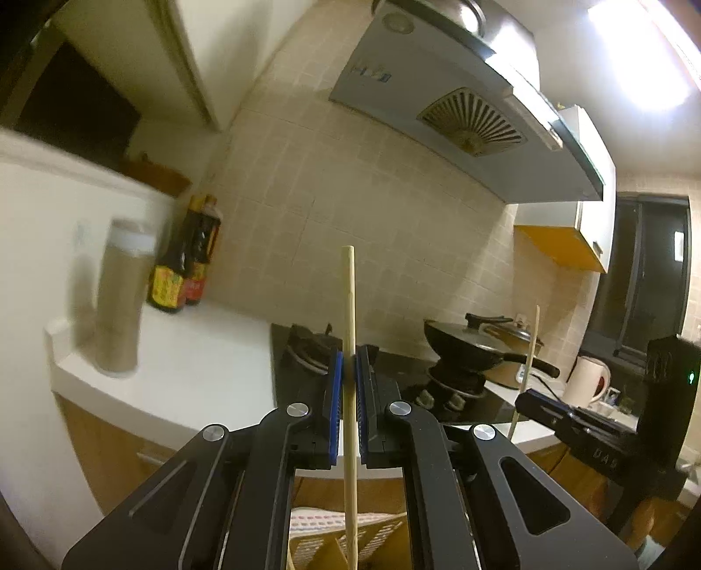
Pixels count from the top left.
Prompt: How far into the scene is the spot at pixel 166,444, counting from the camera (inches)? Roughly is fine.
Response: About 10 inches.

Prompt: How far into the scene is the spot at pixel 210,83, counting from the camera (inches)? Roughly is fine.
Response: About 16 inches.

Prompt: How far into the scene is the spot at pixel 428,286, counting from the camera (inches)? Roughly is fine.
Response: About 39 inches.

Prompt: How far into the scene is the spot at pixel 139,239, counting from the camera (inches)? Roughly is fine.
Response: About 10 inches.

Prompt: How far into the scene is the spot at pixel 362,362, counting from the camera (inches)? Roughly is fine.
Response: About 4 inches.

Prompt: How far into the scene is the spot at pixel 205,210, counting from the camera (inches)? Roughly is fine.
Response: About 24 inches.

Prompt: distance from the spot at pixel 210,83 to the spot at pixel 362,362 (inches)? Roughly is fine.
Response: About 26 inches.

